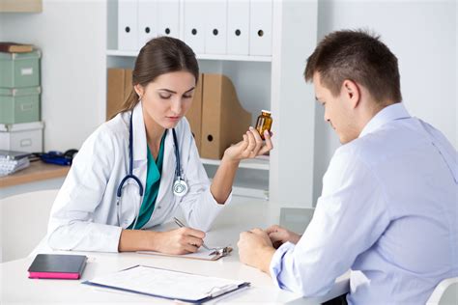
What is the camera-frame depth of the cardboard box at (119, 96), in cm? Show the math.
Edges: (111, 67), (109, 119)
Physical size parallel to the image plane ≈ 24.2 cm
Apparent size = √((111 - 109)² + (119 - 67)²) = 52 px
Focal length ≈ 760 px
Depth = focal length · physical size / apparent size = 760 · 24.2 / 52 = 353.7 cm
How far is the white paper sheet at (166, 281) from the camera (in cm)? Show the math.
Edges: (82, 282), (249, 283)
Physical size parallel to the image plane ≈ 37.2 cm
Apparent size = √((249 - 82)² + (283 - 282)²) = 167 px
Depth = focal length · physical size / apparent size = 760 · 37.2 / 167 = 169.3 cm
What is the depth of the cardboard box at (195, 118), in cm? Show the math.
Edges: (202, 73), (199, 153)
Physical size parallel to the image plane ≈ 36.3 cm
Apparent size = √((202 - 199)² + (153 - 73)²) = 80 px
Depth = focal length · physical size / apparent size = 760 · 36.3 / 80 = 344.8 cm
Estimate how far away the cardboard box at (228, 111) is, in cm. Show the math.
Edges: (222, 74), (217, 159)
Physical size parallel to the image plane ≈ 38.3 cm
Apparent size = √((222 - 217)² + (159 - 74)²) = 85 px
Depth = focal length · physical size / apparent size = 760 · 38.3 / 85 = 342.4 cm
